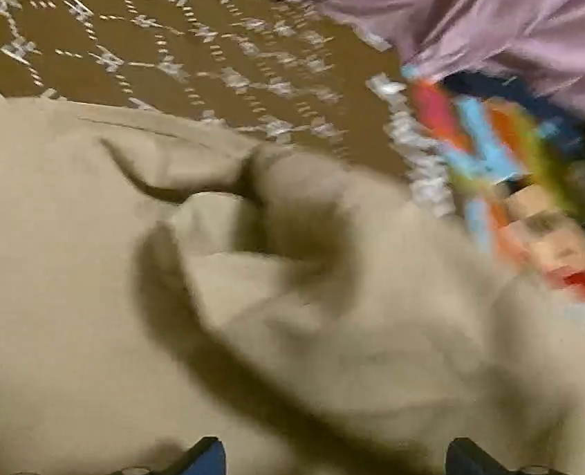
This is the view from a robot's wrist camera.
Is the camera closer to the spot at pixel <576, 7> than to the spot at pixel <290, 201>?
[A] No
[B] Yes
[A] No
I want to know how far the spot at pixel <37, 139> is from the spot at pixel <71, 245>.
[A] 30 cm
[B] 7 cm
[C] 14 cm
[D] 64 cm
[B] 7 cm
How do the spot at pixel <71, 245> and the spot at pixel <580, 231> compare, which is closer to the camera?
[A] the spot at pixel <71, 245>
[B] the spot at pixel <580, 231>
[A] the spot at pixel <71, 245>
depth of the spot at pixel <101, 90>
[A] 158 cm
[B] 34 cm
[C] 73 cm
[B] 34 cm
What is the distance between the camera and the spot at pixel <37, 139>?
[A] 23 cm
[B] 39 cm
[A] 23 cm
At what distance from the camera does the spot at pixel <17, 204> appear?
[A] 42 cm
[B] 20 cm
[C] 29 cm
[B] 20 cm
